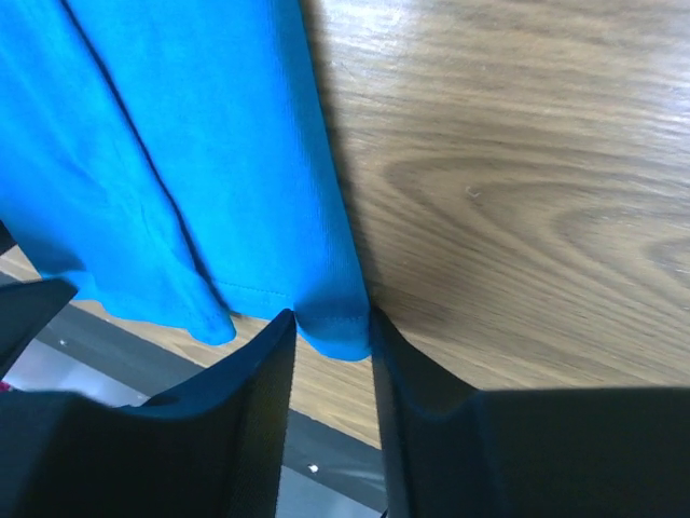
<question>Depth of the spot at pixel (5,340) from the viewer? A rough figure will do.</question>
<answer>18 cm</answer>
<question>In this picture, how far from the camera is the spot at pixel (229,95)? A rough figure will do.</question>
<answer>10 cm</answer>
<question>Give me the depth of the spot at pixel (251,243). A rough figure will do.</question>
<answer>14 cm</answer>
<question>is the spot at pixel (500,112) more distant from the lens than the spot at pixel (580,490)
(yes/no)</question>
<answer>Yes</answer>
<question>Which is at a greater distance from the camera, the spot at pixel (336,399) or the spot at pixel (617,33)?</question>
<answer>The spot at pixel (336,399)</answer>
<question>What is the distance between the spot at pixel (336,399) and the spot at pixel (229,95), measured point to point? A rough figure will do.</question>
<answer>16 cm</answer>
